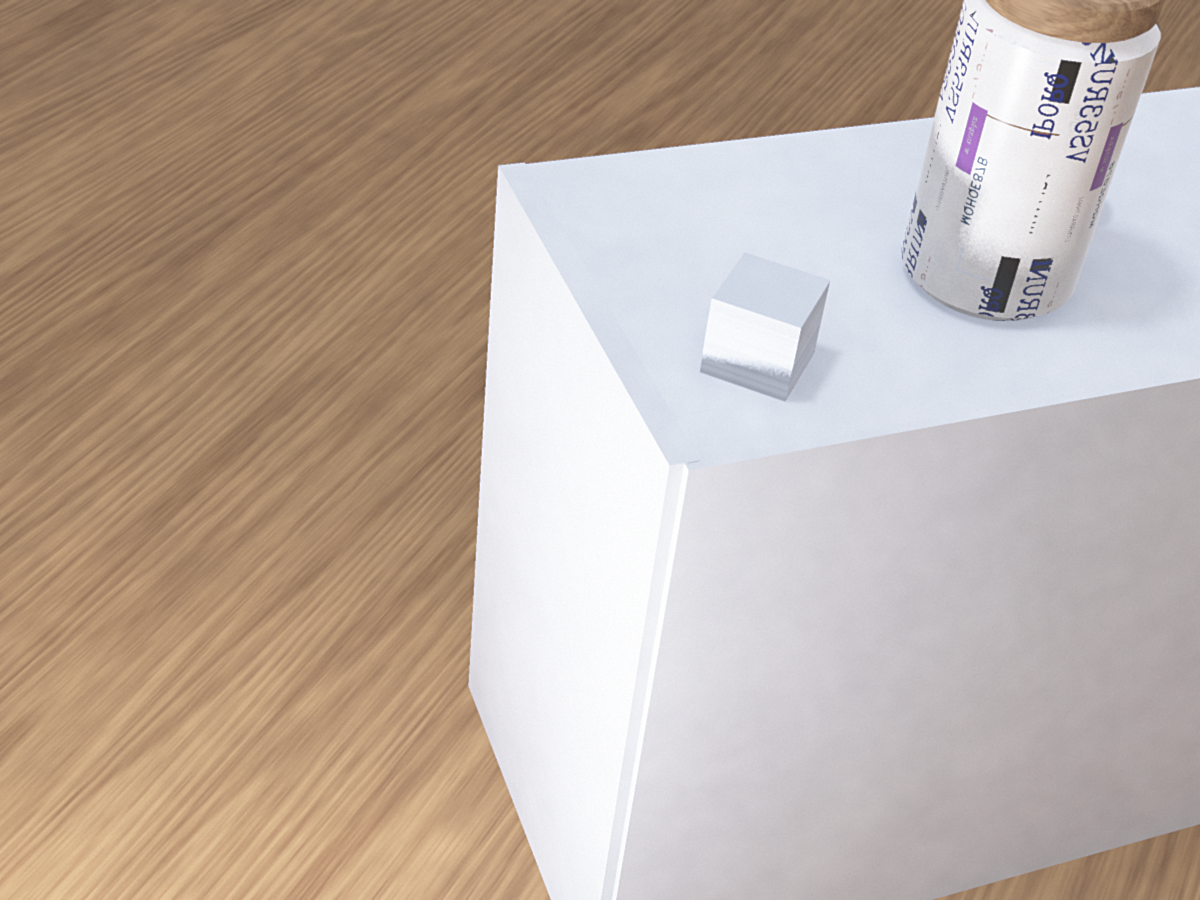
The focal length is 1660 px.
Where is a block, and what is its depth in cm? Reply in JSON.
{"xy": [764, 326], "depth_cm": 59.7}
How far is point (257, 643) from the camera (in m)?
0.952
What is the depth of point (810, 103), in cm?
148.2
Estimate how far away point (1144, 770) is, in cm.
85.0
